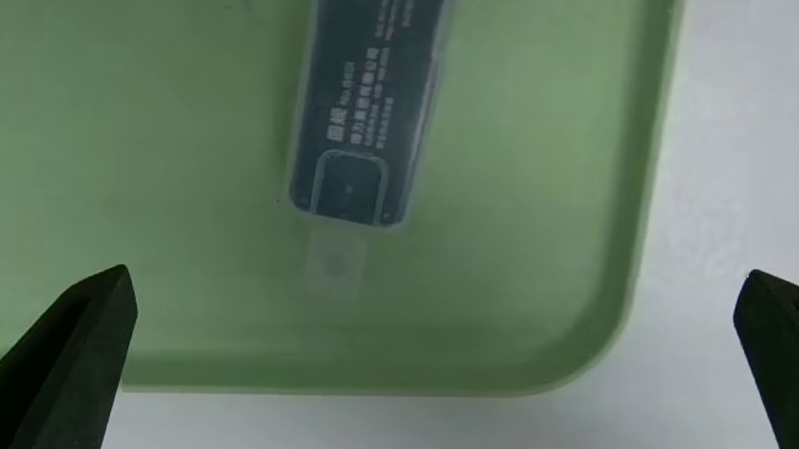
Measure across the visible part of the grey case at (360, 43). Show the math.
True span ≈ 3.2 cm
Opposite edges: (313, 33), (438, 60)
Apparent span = √((438 - 313)² + (60 - 33)²) = 128 px
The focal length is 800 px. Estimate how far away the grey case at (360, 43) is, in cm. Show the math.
Distance from the camera = focal length × true span / apparent span = 800 × 3.2 / 128 = 20.0 cm
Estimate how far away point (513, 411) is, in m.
0.267
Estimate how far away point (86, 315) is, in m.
0.103
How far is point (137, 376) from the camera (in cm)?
26.4
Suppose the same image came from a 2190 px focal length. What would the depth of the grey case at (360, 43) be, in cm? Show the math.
Distance from the camera = focal length × true span / apparent span = 2190 × 3.2 / 128 = 54.8 cm
